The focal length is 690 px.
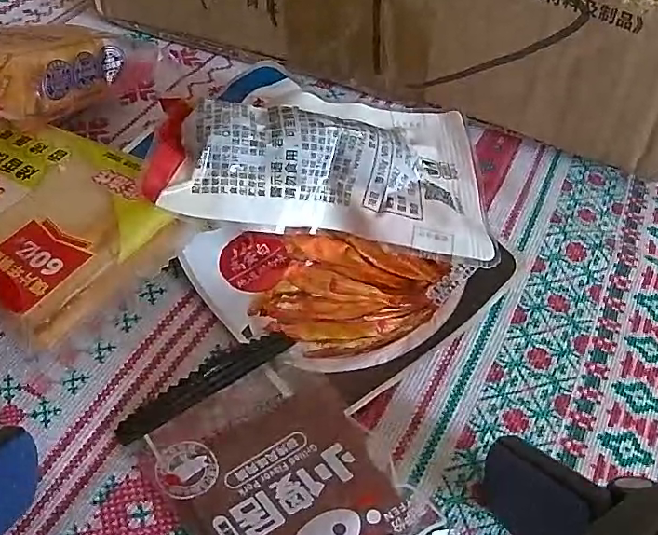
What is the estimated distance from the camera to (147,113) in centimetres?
23.7

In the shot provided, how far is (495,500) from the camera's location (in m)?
0.121

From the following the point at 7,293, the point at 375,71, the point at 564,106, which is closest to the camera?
the point at 7,293

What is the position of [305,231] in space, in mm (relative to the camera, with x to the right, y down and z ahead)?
(-6, -9, 184)

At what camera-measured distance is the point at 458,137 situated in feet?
0.697

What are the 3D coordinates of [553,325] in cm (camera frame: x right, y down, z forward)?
(6.3, 1.6, 18.8)

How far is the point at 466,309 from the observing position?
187 millimetres

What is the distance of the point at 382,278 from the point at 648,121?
0.104m

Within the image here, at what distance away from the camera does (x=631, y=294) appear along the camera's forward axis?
0.199 m

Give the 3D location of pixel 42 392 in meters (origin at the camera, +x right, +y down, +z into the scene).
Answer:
(-0.070, 0.031, 0.158)

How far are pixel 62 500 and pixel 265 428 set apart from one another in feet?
0.162

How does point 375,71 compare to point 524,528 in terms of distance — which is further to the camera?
point 375,71

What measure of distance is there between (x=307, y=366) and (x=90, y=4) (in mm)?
218

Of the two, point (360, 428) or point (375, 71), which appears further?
point (375, 71)

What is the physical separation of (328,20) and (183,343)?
12.7cm

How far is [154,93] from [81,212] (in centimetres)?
9.5

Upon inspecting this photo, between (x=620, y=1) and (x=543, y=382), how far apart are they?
0.368ft

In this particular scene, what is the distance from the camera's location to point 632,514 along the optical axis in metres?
0.081

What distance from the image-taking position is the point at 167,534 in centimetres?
13.9

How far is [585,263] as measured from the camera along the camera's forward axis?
8.06 inches

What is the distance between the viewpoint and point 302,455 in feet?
0.492

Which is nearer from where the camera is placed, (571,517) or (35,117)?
(571,517)

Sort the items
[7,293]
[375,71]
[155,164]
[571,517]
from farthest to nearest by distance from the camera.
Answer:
[375,71] → [155,164] → [7,293] → [571,517]
